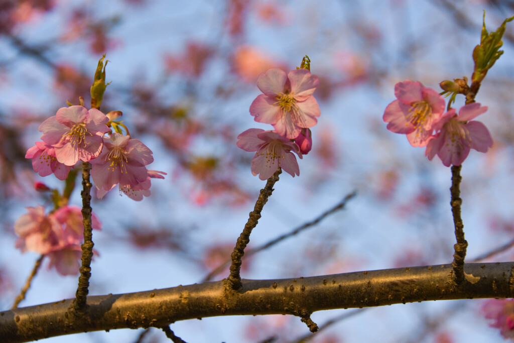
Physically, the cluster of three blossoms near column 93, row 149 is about 6.3 cm in length.
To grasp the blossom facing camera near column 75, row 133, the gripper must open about 3.1 cm.
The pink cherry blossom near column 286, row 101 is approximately 3.2 cm in width.
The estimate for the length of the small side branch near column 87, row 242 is 6.6 cm.
